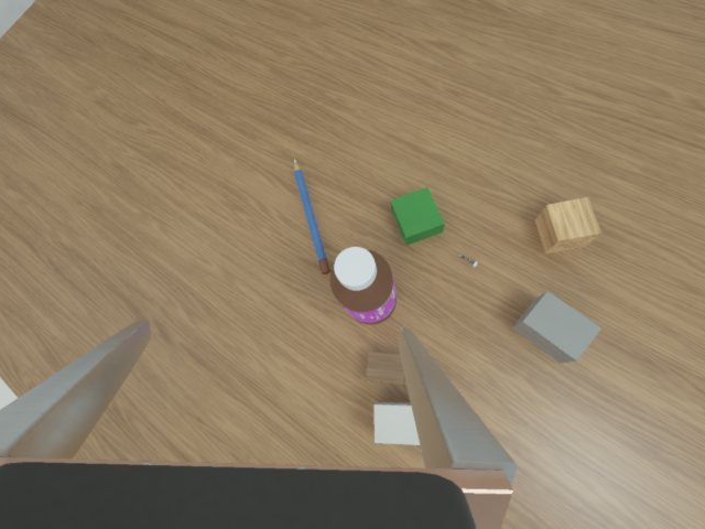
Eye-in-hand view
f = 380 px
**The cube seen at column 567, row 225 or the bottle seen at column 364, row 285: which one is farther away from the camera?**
The cube.

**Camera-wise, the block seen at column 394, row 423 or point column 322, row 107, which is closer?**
The block seen at column 394, row 423.

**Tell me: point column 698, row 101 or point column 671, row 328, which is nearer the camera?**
Point column 671, row 328.

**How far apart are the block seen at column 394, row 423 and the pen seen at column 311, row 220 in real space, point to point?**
21.9 centimetres.

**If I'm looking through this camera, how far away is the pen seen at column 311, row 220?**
41.6 centimetres.

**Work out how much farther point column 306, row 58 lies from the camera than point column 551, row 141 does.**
8.3 centimetres.

